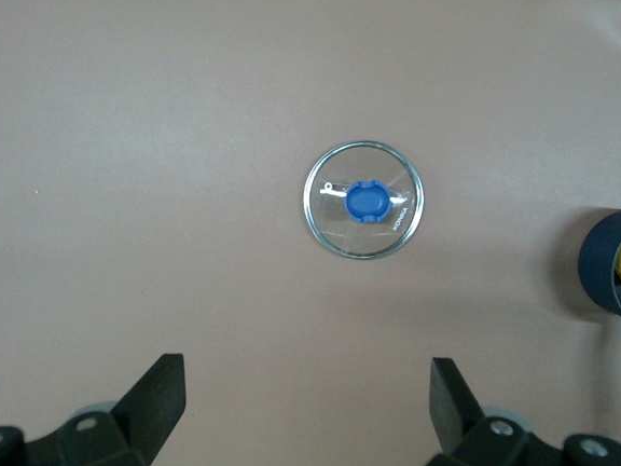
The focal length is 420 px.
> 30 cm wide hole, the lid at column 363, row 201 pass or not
yep
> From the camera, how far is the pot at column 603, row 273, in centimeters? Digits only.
56.7
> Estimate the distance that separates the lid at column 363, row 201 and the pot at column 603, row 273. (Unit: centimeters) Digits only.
34.3
